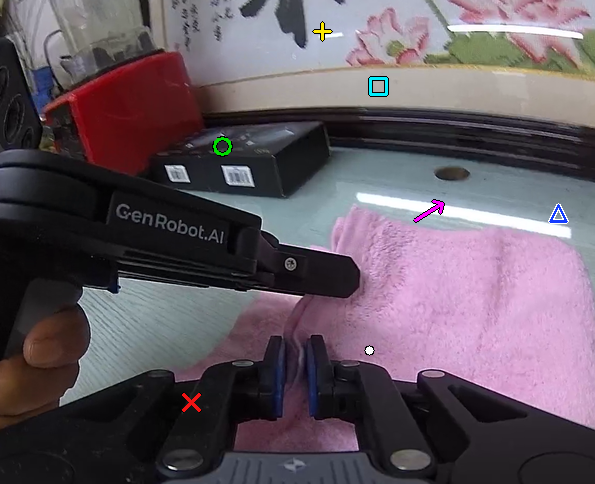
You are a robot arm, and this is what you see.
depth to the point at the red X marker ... 7.3 cm
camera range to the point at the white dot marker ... 16.0 cm
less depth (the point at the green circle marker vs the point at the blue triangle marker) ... the point at the blue triangle marker
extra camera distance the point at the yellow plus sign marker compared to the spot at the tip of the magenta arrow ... 11.0 cm
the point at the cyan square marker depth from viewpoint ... 40.5 cm
